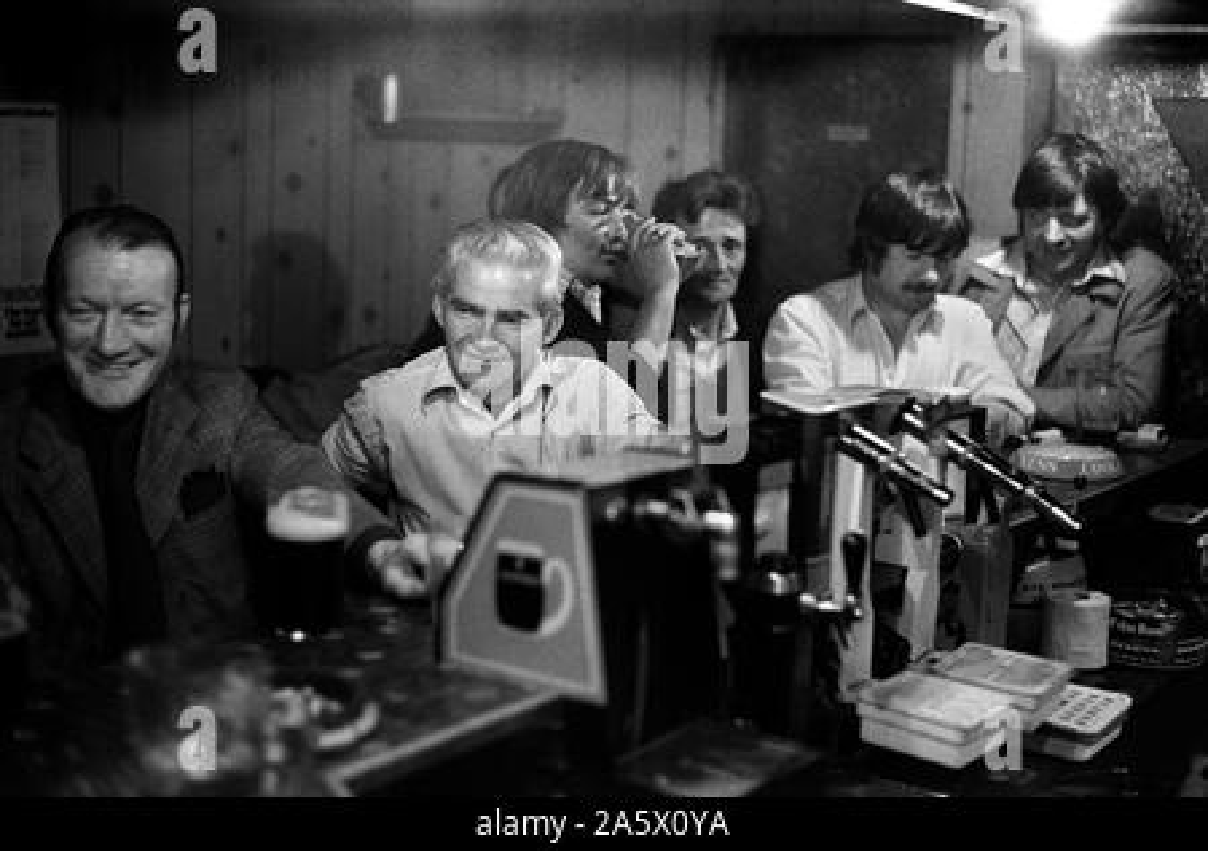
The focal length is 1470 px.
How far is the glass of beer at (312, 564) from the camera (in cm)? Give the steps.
Edge pixels: (303, 486), (303, 640)
True size: about 16.8 cm
Apparent size = 640 - 486 = 154 px
Depth = focal length * true size / apparent size = 1470 * 16.8 / 154 = 160.4 cm
